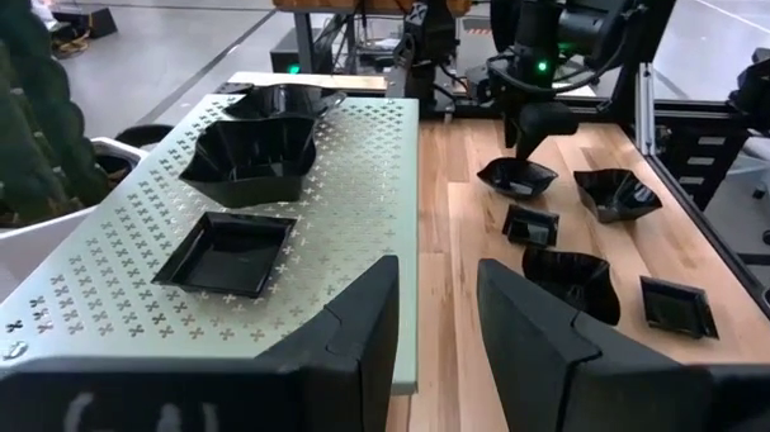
<question>Need the left-right offset of the square plate near (x=223, y=256) wrt the fingertips.
A) left 13cm
B) right 13cm</question>
<answer>A</answer>
<question>How far is the square plate near (x=223, y=256) beyond where the jaws currently end, along the gripper axis?
A) 13cm
B) 8cm</question>
<answer>A</answer>
